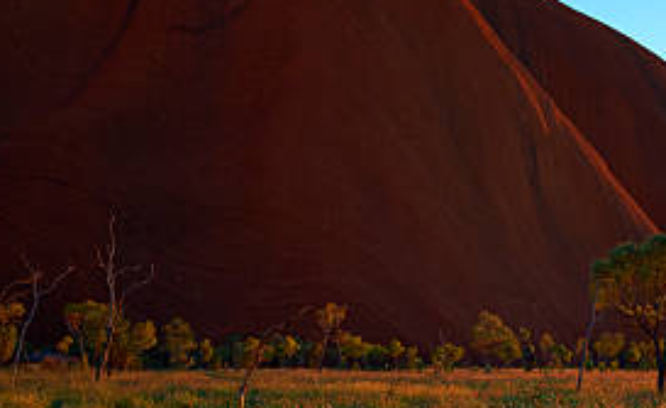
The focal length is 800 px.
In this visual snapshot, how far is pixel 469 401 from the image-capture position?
18944 millimetres

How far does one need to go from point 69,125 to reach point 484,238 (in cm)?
3683

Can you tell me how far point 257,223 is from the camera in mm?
67152

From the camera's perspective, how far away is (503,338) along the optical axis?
57.4 meters

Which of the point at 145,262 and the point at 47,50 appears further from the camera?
the point at 47,50

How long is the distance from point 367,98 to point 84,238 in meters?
28.1

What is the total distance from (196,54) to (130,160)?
14051 mm

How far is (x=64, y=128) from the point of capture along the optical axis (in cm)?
7122

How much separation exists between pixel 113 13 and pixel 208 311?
3694 centimetres

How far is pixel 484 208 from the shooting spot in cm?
7525

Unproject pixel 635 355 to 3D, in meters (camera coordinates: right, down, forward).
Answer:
(28.53, 14.45, 72.21)

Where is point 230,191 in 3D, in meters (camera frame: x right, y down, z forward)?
(-8.15, -1.06, 68.96)

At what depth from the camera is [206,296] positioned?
206 ft

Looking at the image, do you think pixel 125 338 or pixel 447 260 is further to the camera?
pixel 447 260

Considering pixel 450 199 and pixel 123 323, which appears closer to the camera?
pixel 123 323

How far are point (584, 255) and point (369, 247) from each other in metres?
23.0

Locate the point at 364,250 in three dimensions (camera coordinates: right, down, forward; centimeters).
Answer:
(284, 386, 6743)

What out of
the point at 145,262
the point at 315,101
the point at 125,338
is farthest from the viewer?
the point at 315,101

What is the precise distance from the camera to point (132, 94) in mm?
75284

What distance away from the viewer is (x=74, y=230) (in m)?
66.0

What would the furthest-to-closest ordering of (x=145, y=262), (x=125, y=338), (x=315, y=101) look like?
(x=315, y=101), (x=145, y=262), (x=125, y=338)

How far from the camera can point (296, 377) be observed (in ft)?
118

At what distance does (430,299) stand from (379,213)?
30.3 ft
